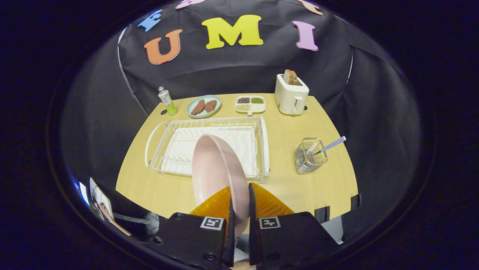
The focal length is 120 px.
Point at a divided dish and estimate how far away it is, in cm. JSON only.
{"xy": [250, 104], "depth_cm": 63.2}
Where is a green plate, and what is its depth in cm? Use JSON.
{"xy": [204, 106], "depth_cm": 64.1}
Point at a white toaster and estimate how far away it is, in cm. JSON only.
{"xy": [290, 94], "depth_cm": 46.7}
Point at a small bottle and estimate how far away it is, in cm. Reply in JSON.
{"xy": [167, 101], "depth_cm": 52.7}
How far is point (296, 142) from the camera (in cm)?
45.7
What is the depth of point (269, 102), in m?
0.666
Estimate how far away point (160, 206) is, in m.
0.289
